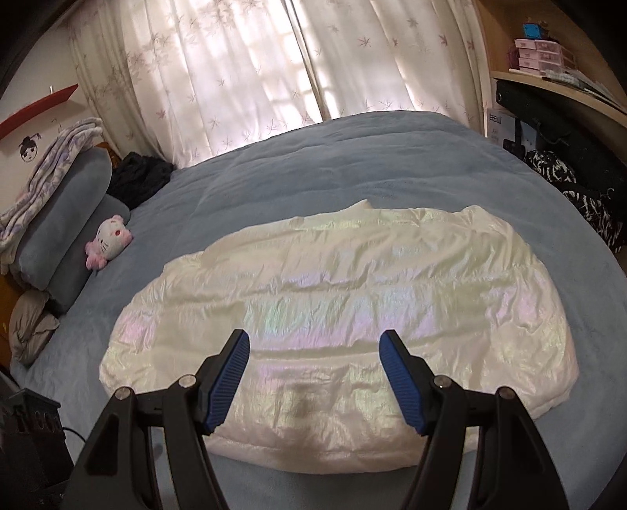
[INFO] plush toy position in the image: (112, 240)
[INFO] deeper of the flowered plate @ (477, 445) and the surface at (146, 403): no flowered plate in view
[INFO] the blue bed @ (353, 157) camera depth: 591 mm
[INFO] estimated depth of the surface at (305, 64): 858 mm
